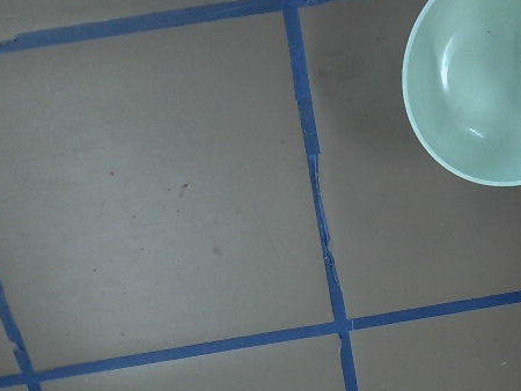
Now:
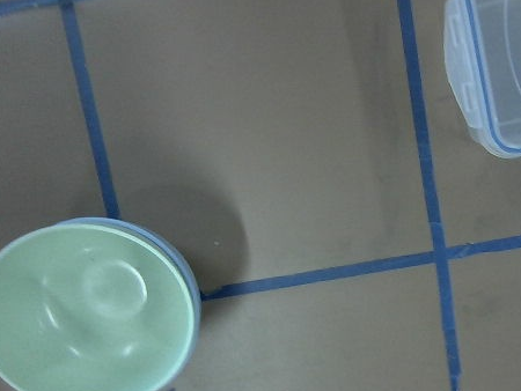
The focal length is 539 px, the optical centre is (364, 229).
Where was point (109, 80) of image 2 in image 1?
out of view
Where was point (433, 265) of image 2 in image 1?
[280, 14]
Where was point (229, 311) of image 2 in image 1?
[31, 69]
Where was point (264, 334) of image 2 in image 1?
[77, 100]
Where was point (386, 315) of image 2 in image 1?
[225, 77]
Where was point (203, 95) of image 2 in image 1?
out of view
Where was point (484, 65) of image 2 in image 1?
out of view
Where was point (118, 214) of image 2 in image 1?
out of view
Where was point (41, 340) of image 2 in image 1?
out of view
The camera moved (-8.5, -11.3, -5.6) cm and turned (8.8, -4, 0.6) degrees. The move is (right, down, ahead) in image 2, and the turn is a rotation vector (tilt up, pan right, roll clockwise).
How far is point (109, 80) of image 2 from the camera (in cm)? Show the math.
Match in image 1: out of view, so can't triangulate
Depth by eye ≈ 40.1 cm
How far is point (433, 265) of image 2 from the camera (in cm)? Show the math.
Match in image 1: (280, 14)
Lens distortion: small
Without the rotation = (280, 14) rotated by (-8.8, 4, -0.6) degrees = (320, 107)
Shift in y = 107 - 265 = -158 px
Pixels from centre = 107 - 229 = -122 px
Depth = (focal length × move down - pixels from centre × move ahead) / shift = (539 × (-11.3) - (-122) × (-5.6)) / (-158) = (-6090.7 - 683.2) / (-158) = -6773.9 / (-158) = 42.9 cm
